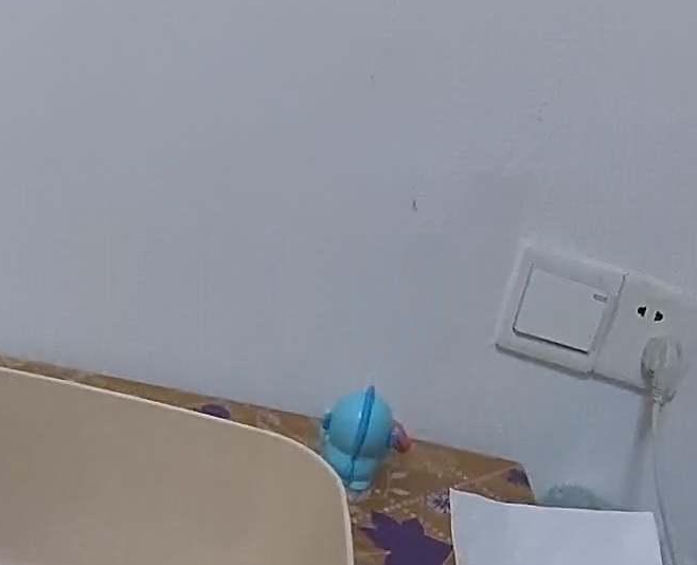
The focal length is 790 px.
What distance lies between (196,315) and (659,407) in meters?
0.39

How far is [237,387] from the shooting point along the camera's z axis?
61.8 centimetres

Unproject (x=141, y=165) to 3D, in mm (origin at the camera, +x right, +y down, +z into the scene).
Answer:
(-146, -88, 562)

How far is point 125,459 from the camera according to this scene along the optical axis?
0.34 m

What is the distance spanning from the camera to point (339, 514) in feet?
0.97

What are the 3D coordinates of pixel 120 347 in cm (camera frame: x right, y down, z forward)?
(-17.9, 5.0, 60.3)

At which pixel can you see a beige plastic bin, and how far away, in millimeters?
[334,533], 297 millimeters

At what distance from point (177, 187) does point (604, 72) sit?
32.9 cm

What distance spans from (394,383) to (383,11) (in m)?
0.28

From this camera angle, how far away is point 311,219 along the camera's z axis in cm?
58.2

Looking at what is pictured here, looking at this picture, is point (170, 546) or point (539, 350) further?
point (539, 350)

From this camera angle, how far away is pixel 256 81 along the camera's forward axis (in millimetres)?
550

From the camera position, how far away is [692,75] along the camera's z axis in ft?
1.84

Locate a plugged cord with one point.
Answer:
[657, 359]

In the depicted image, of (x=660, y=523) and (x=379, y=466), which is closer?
(x=379, y=466)

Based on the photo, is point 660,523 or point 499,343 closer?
point 499,343

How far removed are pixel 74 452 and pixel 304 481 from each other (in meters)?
0.11

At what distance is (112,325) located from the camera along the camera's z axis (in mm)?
597

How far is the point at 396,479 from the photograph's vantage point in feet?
1.83
